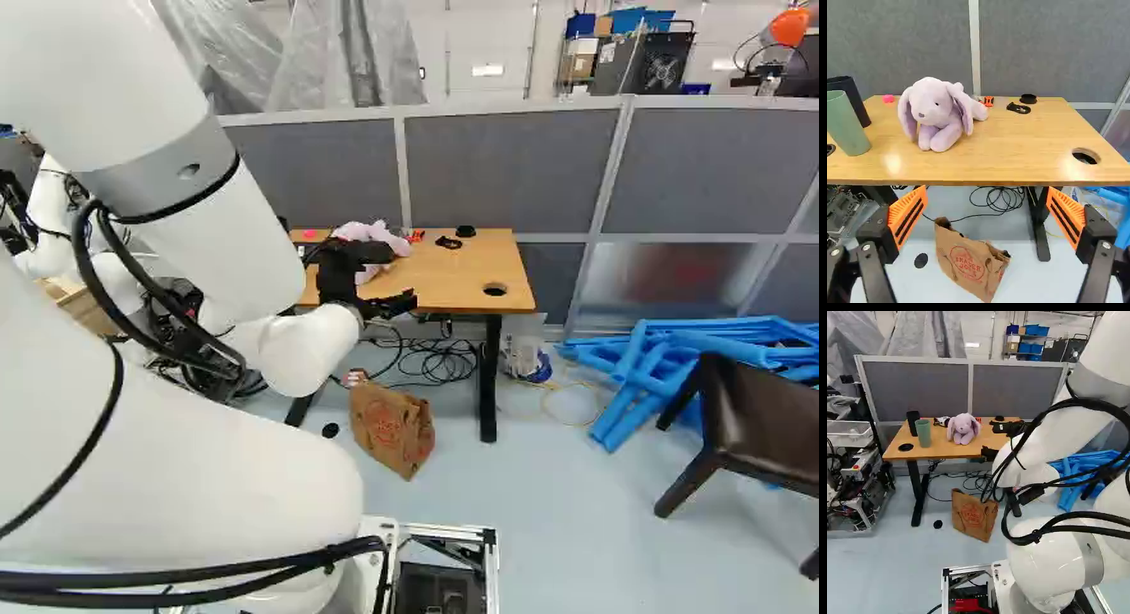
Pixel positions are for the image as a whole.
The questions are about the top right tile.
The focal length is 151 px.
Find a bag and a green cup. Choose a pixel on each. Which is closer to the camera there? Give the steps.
Bag: pixel (969, 264), depth: about 67.2 cm
Green cup: pixel (840, 123), depth: about 36.9 cm
Compare the depths: 36.9 < 67.2
Closer to the camera: green cup
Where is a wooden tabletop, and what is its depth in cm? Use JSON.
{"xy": [1009, 154], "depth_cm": 45.7}
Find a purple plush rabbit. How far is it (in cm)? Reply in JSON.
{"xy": [935, 113], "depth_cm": 38.5}
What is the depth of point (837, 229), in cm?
83.3
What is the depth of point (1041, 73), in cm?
79.4
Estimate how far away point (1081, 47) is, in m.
0.721
